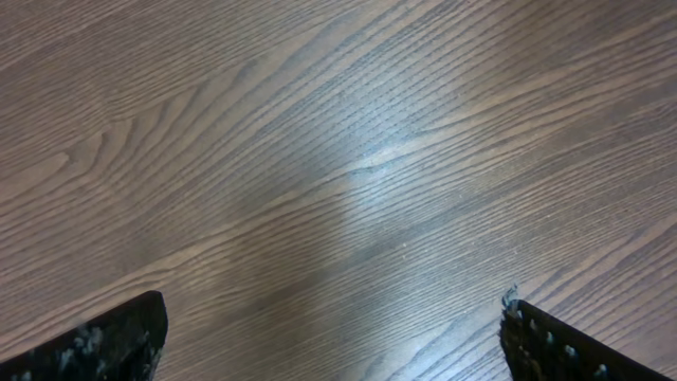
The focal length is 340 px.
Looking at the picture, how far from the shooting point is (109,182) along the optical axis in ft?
0.992

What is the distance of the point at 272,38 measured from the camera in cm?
29.9

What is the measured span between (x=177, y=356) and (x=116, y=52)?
0.275 meters

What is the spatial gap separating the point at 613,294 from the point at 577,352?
1.022ft

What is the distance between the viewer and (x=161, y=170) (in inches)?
11.89

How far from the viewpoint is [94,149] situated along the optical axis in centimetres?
30.2

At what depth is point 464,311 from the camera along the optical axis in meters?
0.304

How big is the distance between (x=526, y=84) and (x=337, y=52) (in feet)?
0.549

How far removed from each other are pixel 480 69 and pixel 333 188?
0.166 m

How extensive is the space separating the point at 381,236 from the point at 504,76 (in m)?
0.176

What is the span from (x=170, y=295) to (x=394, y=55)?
289 millimetres

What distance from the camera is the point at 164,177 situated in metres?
0.302

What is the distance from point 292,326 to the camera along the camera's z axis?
304mm

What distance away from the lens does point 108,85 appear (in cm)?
30.1

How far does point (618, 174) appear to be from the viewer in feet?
0.985

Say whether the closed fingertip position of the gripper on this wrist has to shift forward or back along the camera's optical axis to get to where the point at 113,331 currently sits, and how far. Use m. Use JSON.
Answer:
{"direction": "back", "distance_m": 0.022}

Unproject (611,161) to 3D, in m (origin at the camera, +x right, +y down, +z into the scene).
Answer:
(0.240, -0.027, 0.300)

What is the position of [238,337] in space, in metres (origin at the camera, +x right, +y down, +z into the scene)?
(-0.090, 0.130, 0.305)

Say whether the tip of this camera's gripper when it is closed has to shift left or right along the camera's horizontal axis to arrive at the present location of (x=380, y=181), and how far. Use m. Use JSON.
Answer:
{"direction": "right", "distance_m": 0.036}

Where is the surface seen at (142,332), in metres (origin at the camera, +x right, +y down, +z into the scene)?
(-0.048, 0.035, 0.084)

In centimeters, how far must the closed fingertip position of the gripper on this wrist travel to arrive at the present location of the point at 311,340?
23.3

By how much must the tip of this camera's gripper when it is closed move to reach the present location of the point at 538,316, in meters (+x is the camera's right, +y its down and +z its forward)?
(0.048, -0.004, -0.014)
